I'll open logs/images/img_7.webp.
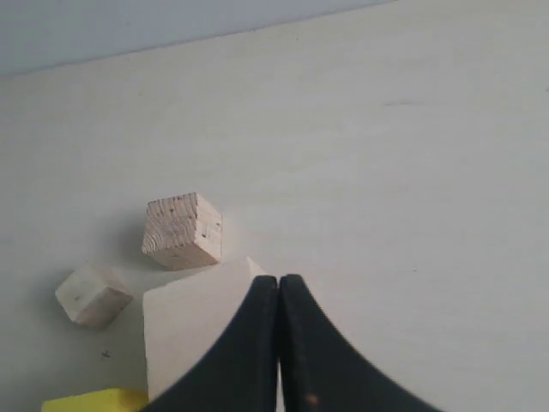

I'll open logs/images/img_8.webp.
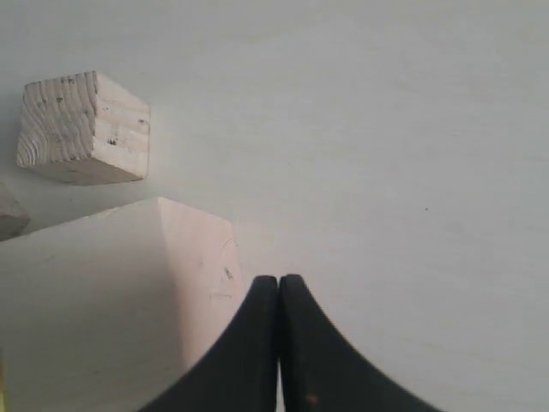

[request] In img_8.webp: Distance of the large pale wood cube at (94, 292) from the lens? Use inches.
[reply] 6.7
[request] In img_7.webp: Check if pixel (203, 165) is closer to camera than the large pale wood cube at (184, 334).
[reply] Nope.
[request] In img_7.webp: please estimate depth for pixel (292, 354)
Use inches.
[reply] 3.1
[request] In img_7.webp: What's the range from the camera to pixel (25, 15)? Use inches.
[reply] 21.8
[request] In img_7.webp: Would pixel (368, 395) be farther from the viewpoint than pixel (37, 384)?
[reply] Nope.
